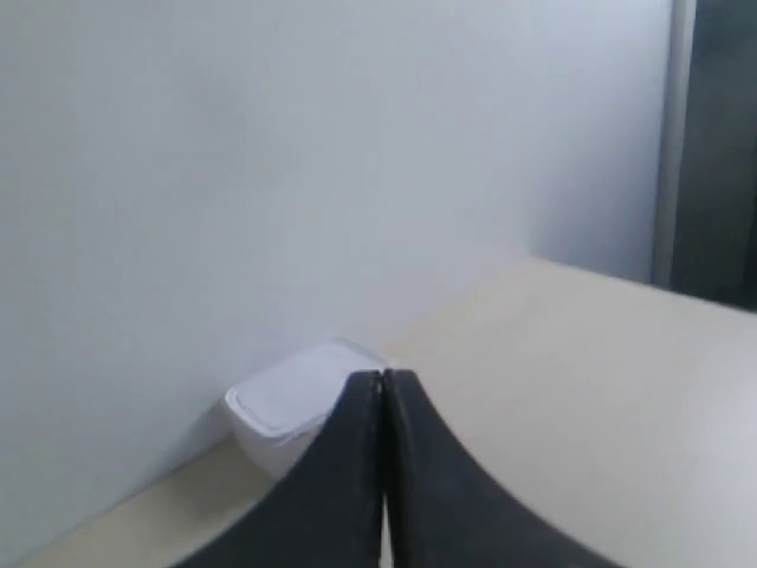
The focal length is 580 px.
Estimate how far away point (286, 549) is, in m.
0.060
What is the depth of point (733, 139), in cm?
176.7
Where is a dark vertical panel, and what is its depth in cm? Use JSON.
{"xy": [715, 142], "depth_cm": 168.4}
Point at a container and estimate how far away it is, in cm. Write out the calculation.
Pixel: (296, 398)
Edge pixels: (242, 448), (341, 340)
Span in the image = √((341 − 242)² + (448 − 340)²) = 147 px
Actual span ≈ 18.5 cm
Distance = focal length × actual span ÷ span in the image = 580 × 18.5 ÷ 147 = 73.0 cm
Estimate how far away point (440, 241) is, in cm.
90.2
